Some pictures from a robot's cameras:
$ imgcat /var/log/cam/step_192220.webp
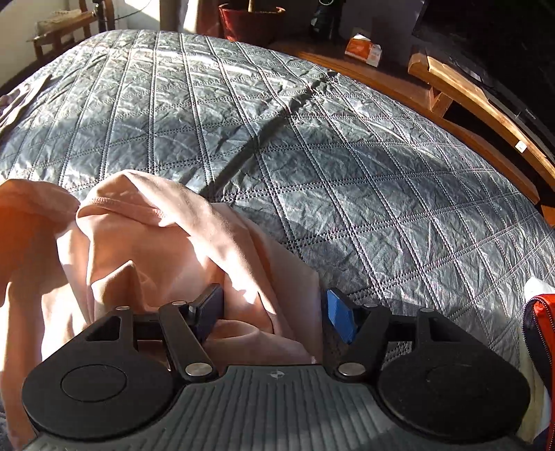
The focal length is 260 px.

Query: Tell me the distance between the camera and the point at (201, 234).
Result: 5.4 inches
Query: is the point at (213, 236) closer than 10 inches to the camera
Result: yep
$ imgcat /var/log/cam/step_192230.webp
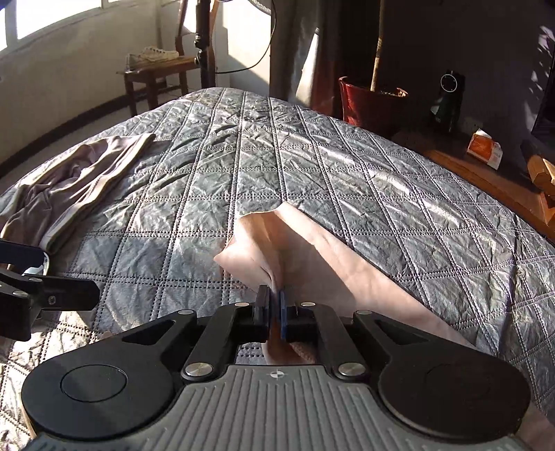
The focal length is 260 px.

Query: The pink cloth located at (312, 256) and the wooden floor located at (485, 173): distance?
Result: 30.3 inches
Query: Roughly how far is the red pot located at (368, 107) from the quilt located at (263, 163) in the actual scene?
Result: 24.2 inches
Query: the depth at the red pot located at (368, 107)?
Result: 28.4 inches
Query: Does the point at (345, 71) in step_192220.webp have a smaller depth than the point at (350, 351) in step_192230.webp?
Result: nope
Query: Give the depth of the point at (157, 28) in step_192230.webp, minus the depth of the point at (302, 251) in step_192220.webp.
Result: 50.9 inches
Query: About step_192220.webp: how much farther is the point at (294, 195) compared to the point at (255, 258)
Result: 2.9 inches
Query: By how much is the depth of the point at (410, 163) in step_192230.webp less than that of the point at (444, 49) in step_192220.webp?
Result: 10.2 inches
